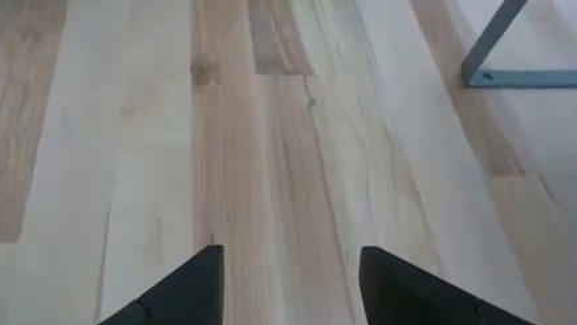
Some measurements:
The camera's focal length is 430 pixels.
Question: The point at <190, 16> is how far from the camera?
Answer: I'd estimate 12.4 in.

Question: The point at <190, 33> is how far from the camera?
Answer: I'd estimate 12.0 in.

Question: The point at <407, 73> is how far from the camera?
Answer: I'd estimate 12.3 in.

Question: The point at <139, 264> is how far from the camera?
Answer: I'd estimate 8.1 in.

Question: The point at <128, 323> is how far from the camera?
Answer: I'd estimate 2.5 in.

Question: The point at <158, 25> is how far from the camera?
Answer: I'd estimate 12.0 in.

